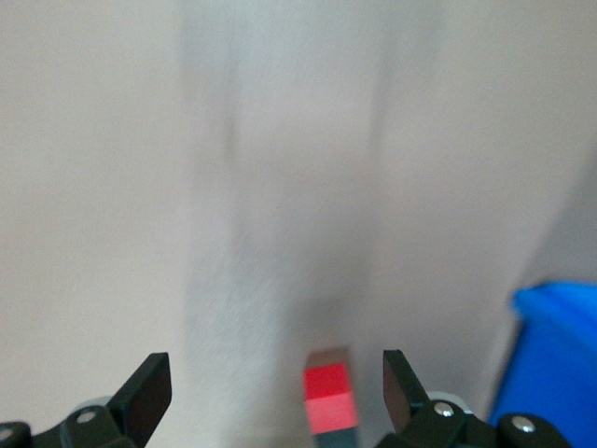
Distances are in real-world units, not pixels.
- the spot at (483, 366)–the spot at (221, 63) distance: 31 cm.
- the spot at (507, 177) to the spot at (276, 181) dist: 16 cm.
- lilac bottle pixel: No lilac bottle in this image.
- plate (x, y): Not found.
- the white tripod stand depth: Can't see any white tripod stand.
